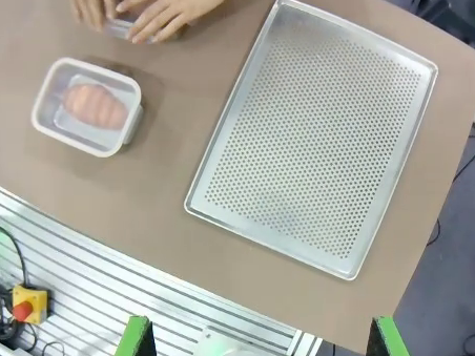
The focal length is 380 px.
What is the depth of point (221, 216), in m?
0.620
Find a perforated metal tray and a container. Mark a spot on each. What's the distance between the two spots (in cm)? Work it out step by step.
Perforated metal tray: at (304, 160), depth: about 60.9 cm
Container: at (52, 118), depth: about 60.1 cm
Offset across the image: about 45.5 cm
Depth offset = 60.9 - 60.1 = 0.8 cm
Straight-line distance = sqrt(offset across the image^2 + depth offset^2) = sqrt(45.5^2 + 0.8^2) = 45.5 cm
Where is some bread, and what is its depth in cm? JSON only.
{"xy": [91, 104], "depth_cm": 57.4}
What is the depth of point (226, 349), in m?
0.768
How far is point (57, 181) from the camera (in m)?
0.627
